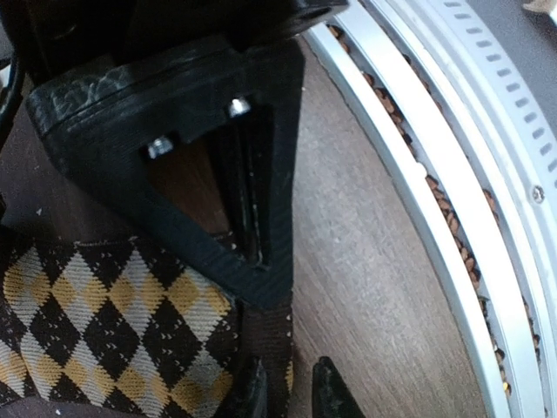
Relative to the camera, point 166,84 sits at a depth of 51 mm.
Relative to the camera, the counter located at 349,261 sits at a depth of 116 mm.
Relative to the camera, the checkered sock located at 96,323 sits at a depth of 100 mm.
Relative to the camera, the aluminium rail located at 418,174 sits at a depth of 123 mm.
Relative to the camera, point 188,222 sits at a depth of 68 mm.
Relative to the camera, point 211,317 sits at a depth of 103 mm.
